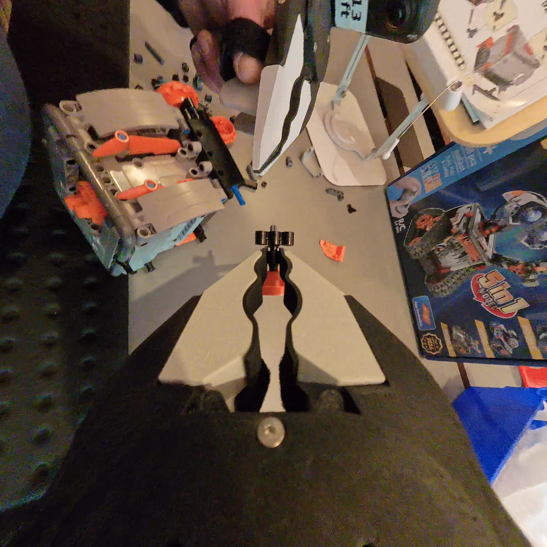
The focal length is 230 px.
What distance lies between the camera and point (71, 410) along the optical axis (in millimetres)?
172

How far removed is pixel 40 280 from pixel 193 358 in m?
0.20

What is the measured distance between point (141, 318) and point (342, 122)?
0.47 meters

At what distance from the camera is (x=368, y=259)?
1.253 feet

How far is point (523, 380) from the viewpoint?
48.2 cm

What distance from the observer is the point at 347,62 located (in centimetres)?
51.8

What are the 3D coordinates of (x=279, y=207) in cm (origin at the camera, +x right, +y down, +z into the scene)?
(0.9, -9.5, 33.2)

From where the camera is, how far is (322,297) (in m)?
0.09

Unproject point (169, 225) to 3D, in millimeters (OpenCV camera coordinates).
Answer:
(-66, -31, 145)

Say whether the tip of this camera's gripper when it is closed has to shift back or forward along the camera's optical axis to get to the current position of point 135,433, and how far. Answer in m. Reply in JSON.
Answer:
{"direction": "back", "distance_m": 0.100}

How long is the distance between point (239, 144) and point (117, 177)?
0.743 ft

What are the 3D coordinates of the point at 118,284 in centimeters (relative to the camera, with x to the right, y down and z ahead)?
(-14.2, 1.0, 21.1)

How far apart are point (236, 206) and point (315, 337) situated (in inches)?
10.21

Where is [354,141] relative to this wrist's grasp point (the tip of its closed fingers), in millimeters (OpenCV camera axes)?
(152, -234, 280)

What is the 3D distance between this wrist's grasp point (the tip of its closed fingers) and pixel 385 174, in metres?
0.42

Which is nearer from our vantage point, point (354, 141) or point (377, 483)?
point (377, 483)

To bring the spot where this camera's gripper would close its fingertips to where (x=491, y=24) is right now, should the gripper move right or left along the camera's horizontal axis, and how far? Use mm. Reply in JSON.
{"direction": "right", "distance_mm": 237}

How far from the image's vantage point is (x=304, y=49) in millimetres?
186

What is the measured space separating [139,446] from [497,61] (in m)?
0.43

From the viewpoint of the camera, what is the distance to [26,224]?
18.9cm

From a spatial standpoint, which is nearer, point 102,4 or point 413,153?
point 102,4

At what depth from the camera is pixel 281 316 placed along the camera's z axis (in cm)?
28.7

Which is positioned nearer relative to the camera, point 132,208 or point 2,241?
point 132,208

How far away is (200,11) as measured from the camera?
0.600ft

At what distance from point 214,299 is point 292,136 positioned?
0.17 m

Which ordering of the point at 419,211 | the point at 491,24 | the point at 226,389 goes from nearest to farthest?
the point at 226,389, the point at 491,24, the point at 419,211

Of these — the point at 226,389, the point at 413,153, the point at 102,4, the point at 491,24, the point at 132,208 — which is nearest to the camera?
the point at 226,389
